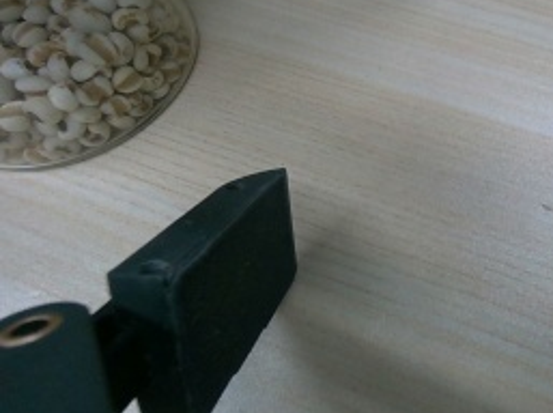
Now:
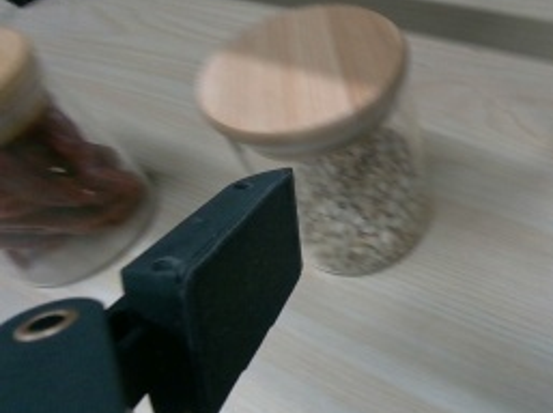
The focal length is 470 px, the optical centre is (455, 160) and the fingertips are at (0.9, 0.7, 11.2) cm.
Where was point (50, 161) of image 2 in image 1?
out of view
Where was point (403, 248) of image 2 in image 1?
[119, 119]
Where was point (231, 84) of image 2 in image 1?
out of view
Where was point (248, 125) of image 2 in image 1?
out of view
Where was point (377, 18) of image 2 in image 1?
out of view
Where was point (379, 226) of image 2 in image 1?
[52, 79]
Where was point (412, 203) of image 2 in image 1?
[114, 36]
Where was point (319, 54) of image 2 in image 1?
out of view
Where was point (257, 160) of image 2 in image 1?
out of view
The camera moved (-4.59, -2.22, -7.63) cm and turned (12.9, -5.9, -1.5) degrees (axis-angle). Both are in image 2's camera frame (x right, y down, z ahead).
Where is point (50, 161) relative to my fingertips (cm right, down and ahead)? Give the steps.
Same point in image 1: out of view, so can't triangulate
Estimated depth ≈ 17.0 cm
Right of the camera ≈ -14.8 cm
Down from the camera ≈ 0.0 cm
Offset = (right, down, depth) - fingertips = (-14.8, 0.0, 17.0) - (0.9, 0.7, 11.2) = (-15.7, -0.7, 5.8) cm
Would closing now pinch that exact spot? no
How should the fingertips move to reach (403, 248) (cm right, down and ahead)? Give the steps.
Same point in image 1: (119, 119)
Lens distortion: small
Corrected for the turn = (119, 119) rotated by (-12.9, 5.9, 1.5) degrees = (186, 217)
Disparity in x = 186 - 403 = -217 px
Pixels from centre = 186 - 455 = -269 px
Depth = (focal length × move right - pixels from centre × move ahead) / disparity = (470 × (-4.59) - (-269) × (-7.63)) / (-217) = (-2157.3 - 2052.47) / (-217) = -4209.77 / (-217) = 19.4 cm
Right of the camera = (x - centre x) × depth / focal length = (403 - 455) × 19.4 / 470 = -2.1 cm
Down from the camera = (y - centre y) × depth / focal length = (248 - 160) × 19.4 / 470 = 3.6 cm
Offset = (right, down, depth) - fingertips = (-2.1, 3.6, 19.4) - (0.9, 0.7, 11.2) = (-3.0, 2.9, 8.2) cm
Would closing now pinch that exact spot? no
